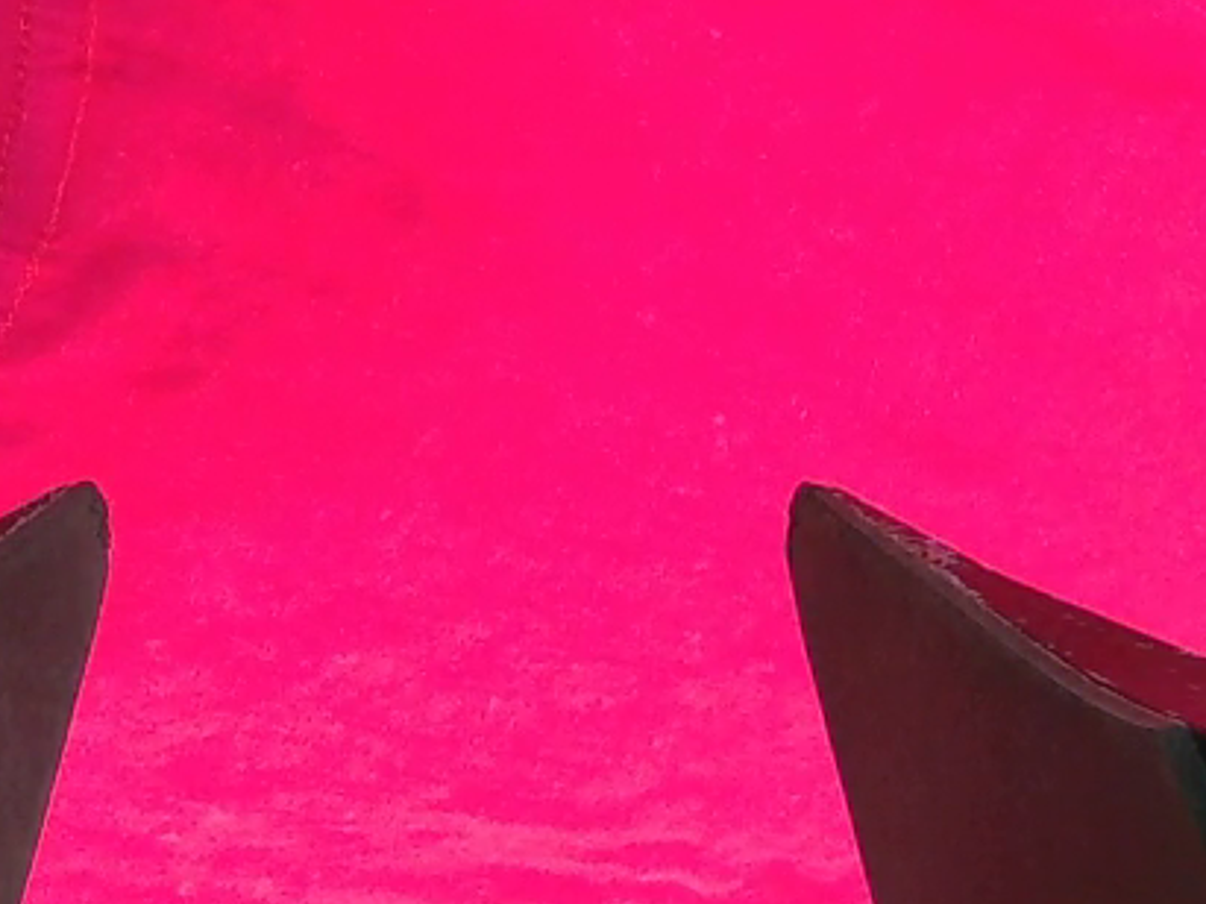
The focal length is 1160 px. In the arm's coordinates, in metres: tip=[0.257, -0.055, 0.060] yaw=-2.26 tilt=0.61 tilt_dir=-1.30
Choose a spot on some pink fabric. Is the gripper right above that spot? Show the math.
Pink fabric: at (588, 101)
Going straight down, the gripper lands at: (319, 387)
Error right in the picture: about 0.048 m
Error up in the picture: about 0.044 m
Picture right, in the arm's axes = (cos(yaw), sin(yaw)) = (cos(-2.26), sin(-2.26)) = (-0.636, -0.772)
Picture up, in the arm's axes = (-sin(yaw), cos(yaw)) = (0.772, -0.636)
Move = error right * picture right + error up * picture up = 0.048 * (-0.636, -0.772) + 0.044 * (0.772, -0.636) = (0.003, -0.065) m
Goal = tip + move = (0.257, -0.055) + (0.003, -0.065) = (0.260, -0.120) m
Distance to move = sqrt(0.003^2 + (-0.065)^2) = 0.065 m
Lined up (within 0.02 m)? 0.065 >= 0.02, so no
